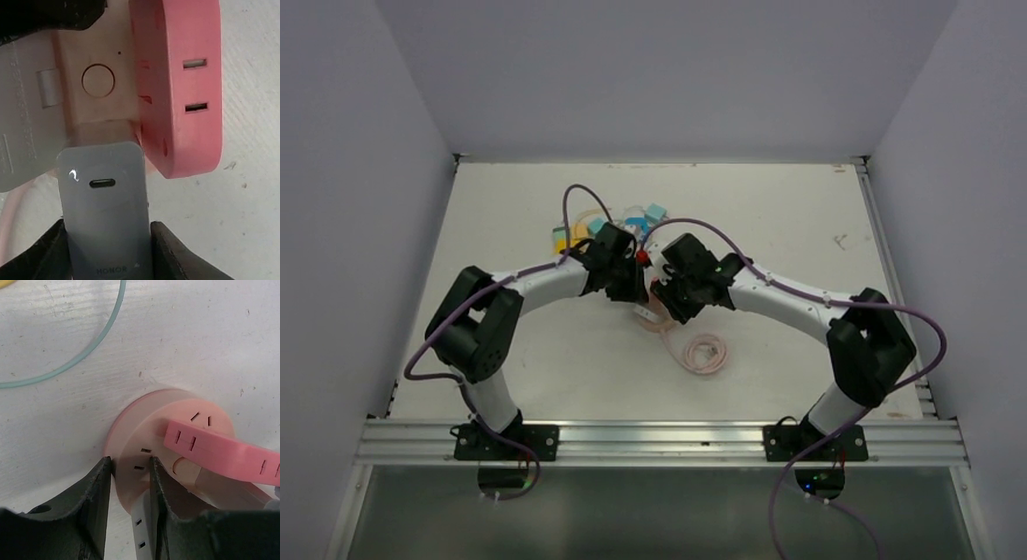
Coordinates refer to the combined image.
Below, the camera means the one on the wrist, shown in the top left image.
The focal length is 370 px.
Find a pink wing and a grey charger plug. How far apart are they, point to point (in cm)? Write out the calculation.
Pink wing: at (178, 76), depth ≈ 11.0 cm
Grey charger plug: at (106, 207), depth ≈ 12.2 cm
Difference across the image ≈ 4.5 cm
Depth difference = 12.2 − 11.0 = 1.2 cm
Total distance = √(difference across the image² + depth difference²) = √(4.5² + 1.2²) = 4.7 cm
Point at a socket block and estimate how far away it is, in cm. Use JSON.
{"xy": [89, 76], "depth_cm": 18.5}
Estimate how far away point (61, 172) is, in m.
0.118
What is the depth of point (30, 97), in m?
0.150
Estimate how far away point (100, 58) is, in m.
0.183
